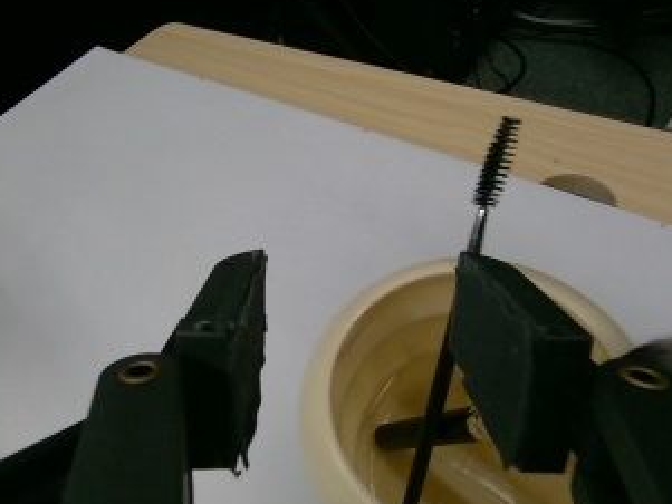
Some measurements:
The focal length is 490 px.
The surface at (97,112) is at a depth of 47.6cm.
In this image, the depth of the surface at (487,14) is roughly 145.4cm.
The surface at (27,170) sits 44.1cm from the camera.
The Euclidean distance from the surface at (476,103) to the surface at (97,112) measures 36.3cm.
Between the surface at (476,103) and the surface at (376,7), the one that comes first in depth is the surface at (476,103).
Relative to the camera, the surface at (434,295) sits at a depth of 17.2cm.
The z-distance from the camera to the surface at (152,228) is 35.3cm.
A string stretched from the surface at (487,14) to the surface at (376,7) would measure 36.3cm.
